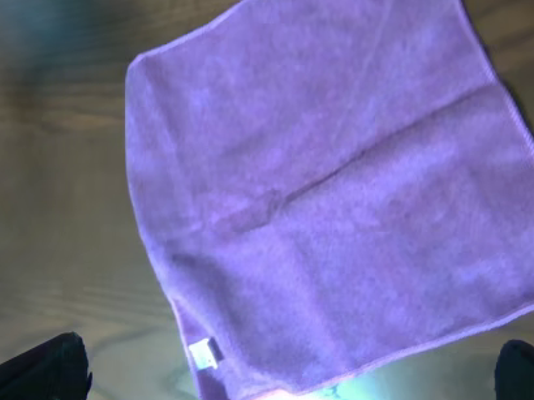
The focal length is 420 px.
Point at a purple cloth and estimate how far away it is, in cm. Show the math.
Location: (360, 233)
Opposite edges: (145, 243), (514, 106)
Span in pixels = sqrt((514 - 145)**2 + (243 - 106)**2) = 394 px
Real span ~ 29.2 cm
Depth = focal length * real span / span in pixels = 420 * 29.2 / 394 = 31.1 cm
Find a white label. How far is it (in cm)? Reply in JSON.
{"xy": [203, 355], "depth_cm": 33.9}
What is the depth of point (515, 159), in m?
0.259
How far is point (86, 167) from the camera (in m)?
0.383
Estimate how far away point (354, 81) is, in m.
0.294
